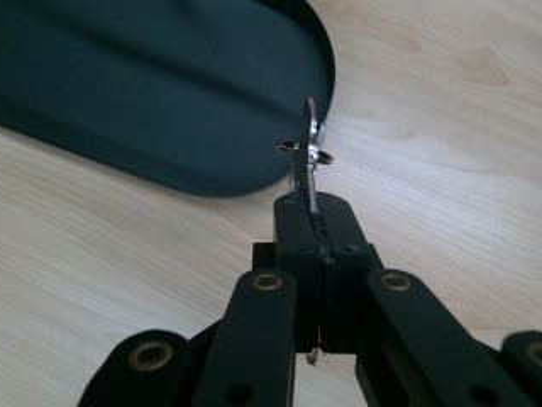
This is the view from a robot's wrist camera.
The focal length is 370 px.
distance from camera to the black oval tray @ (132, 83): 26.6 cm
